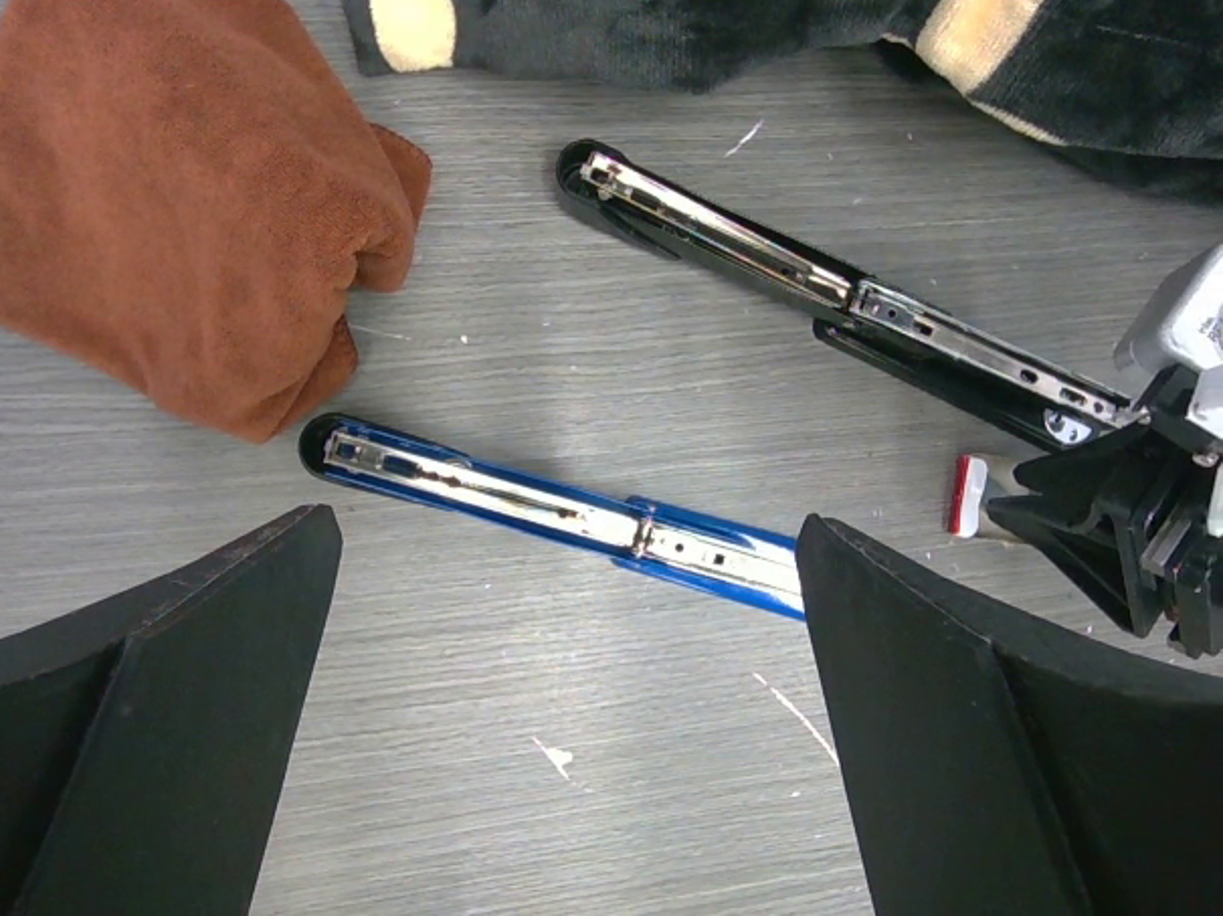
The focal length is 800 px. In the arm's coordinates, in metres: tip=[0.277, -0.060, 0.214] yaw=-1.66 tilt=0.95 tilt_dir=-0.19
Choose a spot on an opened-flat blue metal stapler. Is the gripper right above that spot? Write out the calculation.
Opened-flat blue metal stapler: at (516, 496)
Spot straight below the gripper: (505, 499)
Offset right in the image: about 0.005 m
Offset up in the image: about 0.001 m
Image right, in the arm's axes = (cos(yaw), sin(yaw)) = (cos(-1.66), sin(-1.66)) = (-0.089, -0.996)
Image up, in the arm's axes = (-sin(yaw), cos(yaw)) = (0.996, -0.089)
Move = offset right * image right + offset up * image up = 0.005 * (-0.089, -0.996) + 0.001 * (0.996, -0.089) = (0.001, -0.005) m
New position = tip + move = (0.277, -0.060) + (0.001, -0.005) = (0.278, -0.065) m
Distance to move = sqrt(0.001^2 + (-0.005)^2) = 0.005 m
Lined up (within 0.02 m)? 0.005 < 0.02, so yes
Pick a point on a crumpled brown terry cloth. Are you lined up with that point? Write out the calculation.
Crumpled brown terry cloth: at (172, 189)
Spot straight below the gripper: (505, 499)
Offset right in the image: about -0.115 m
Offset up in the image: about 0.102 m
Image right, in the arm's axes = (cos(yaw), sin(yaw)) = (cos(-1.66), sin(-1.66)) = (-0.089, -0.996)
Image up, in the arm's axes = (-sin(yaw), cos(yaw)) = (0.996, -0.089)
Move = offset right * image right + offset up * image up = -0.115 * (-0.089, -0.996) + 0.102 * (0.996, -0.089) = (0.112, 0.105) m
New position = tip + move = (0.277, -0.060) + (0.112, 0.105) = (0.389, 0.045) m
Distance to move = sqrt(0.112^2 + 0.105^2) = 0.154 m
Lined up (within 0.02 m)? 0.154 >= 0.02, so no
